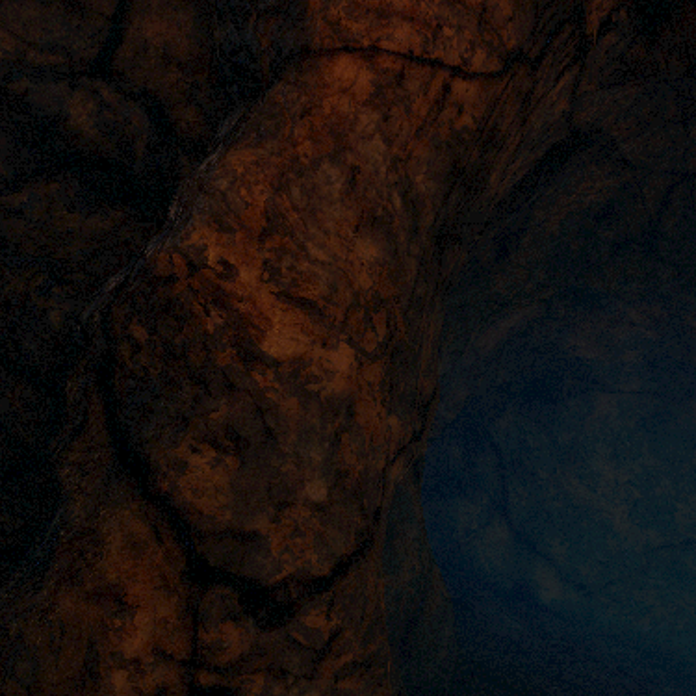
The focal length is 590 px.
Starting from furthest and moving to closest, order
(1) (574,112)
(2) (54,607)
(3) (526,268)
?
(3) (526,268) → (1) (574,112) → (2) (54,607)

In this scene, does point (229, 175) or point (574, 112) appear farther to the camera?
point (574, 112)

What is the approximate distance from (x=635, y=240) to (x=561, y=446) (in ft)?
16.6

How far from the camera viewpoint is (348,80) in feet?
8.62

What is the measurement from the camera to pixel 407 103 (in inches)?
104

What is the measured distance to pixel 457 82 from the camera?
2693 mm

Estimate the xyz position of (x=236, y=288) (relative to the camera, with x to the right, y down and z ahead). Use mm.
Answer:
(-435, -247, 2506)

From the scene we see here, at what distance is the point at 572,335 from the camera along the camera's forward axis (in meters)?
8.48

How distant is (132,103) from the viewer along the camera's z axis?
3.67 m

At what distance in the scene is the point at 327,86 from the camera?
2.65 m

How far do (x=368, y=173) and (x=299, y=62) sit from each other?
644mm

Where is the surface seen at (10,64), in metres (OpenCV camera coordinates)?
(-1.90, -1.64, 3.69)

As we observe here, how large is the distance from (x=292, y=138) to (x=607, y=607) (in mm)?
9950

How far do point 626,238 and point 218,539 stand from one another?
5.72 metres

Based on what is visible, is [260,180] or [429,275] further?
[429,275]

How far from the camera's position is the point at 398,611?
5057 millimetres

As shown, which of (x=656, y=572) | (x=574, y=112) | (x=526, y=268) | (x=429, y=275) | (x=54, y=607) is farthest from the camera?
(x=656, y=572)

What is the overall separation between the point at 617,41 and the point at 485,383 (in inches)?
234

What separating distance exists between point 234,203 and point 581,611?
32.2 ft

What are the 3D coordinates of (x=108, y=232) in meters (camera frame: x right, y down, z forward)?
(-1.41, -0.70, 3.82)

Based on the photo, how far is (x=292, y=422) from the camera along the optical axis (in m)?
2.49

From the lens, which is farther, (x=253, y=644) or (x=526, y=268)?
(x=526, y=268)

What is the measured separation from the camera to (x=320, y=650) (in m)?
2.36
